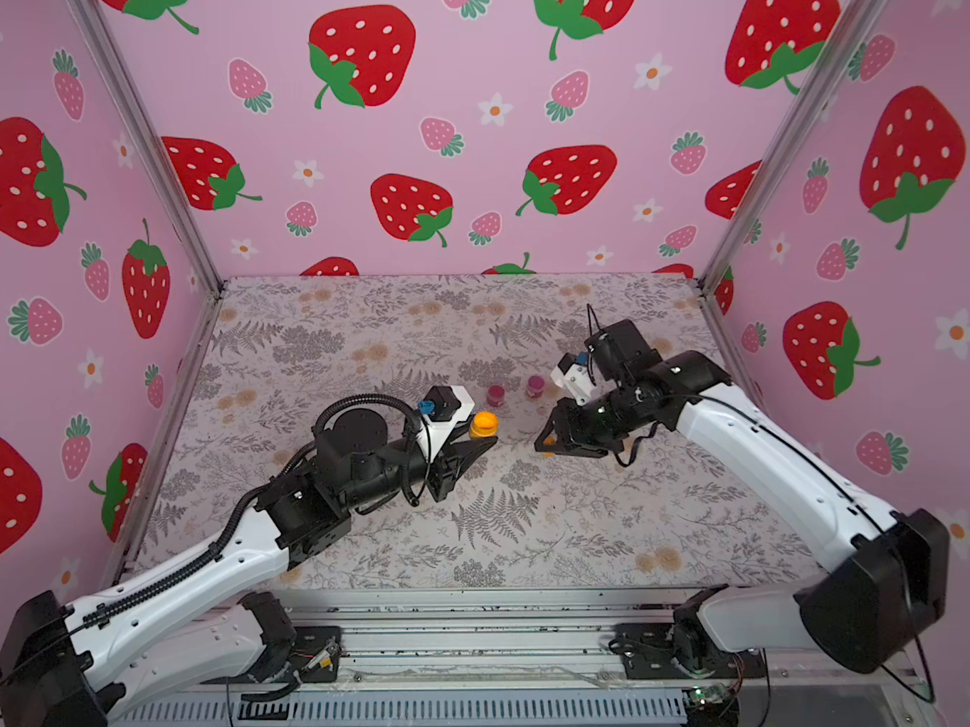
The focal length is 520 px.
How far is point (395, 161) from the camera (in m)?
1.038
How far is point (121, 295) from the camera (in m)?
0.919
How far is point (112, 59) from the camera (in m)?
0.846
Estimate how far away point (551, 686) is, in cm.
73.2
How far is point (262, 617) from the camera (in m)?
0.656
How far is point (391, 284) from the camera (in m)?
1.238
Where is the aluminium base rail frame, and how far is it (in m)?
(544, 660), 0.755 m
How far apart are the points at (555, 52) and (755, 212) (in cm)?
55.4
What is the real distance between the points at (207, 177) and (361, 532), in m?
0.756
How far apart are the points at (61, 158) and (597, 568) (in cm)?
103.6
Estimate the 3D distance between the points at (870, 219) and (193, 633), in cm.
109.4
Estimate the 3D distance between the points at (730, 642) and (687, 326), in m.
0.695
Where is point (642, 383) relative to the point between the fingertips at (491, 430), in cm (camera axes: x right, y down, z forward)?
15.6, -6.9, -9.8
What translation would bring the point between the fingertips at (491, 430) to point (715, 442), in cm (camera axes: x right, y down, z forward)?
21.0, -1.5, -14.6
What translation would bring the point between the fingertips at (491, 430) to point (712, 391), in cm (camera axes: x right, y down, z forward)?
21.6, -6.4, -12.9
